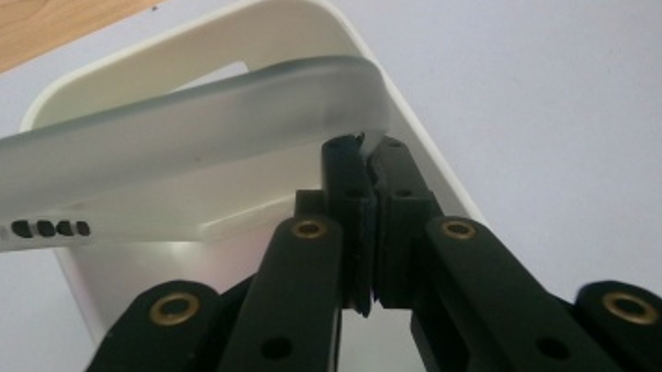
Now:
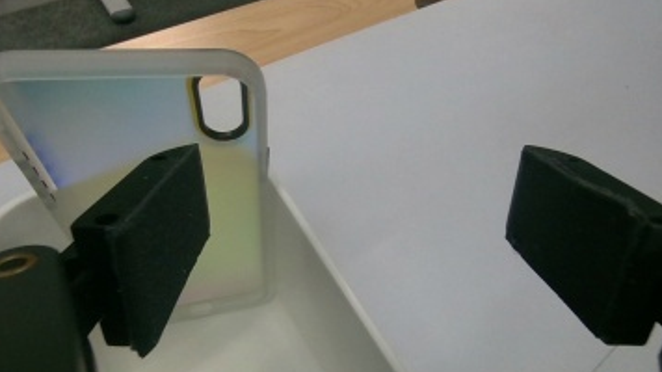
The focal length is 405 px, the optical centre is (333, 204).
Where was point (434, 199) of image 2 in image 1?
[542, 94]
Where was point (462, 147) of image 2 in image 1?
[582, 27]
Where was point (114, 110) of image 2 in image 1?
out of view
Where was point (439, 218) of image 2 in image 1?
[548, 117]
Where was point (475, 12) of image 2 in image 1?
out of view
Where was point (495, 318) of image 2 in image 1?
[610, 238]
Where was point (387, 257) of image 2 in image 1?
[482, 162]
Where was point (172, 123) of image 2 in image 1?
out of view
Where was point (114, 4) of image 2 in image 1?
out of view
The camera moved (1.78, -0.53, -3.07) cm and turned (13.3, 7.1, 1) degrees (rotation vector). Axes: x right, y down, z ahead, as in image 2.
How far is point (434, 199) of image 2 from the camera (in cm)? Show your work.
Match in image 1: (542, 94)
Lens distortion: small
Corrected for the turn = (542, 94) rotated by (-13.3, -7.1, -1) degrees = (475, 191)
Shift in x = 475 - 434 = 41 px
Pixels from centre = 475 - 333 = 142 px
Depth = (focal length * move right - pixels from centre * move ahead) / shift = (405 * 1.78 - 142 * (-3.07)) / 41 = (720.9 - (-435.94)) / 41 = 1156.84 / 41 = 28.2 cm
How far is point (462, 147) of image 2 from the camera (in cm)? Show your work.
Match in image 1: (582, 27)
Lens distortion: small
Corrected for the turn = (582, 27) rotated by (-13.3, -7.1, -1) degrees = (502, 134)
Shift in x = 502 - 462 = 40 px
Pixels from centre = 502 - 333 = 169 px
Depth = (focal length * move right - pixels from centre * move ahead) / shift = (405 * 1.78 - 169 * (-3.07)) / 40 = (720.9 - (-518.83)) / 40 = 1239.73 / 40 = 31.0 cm
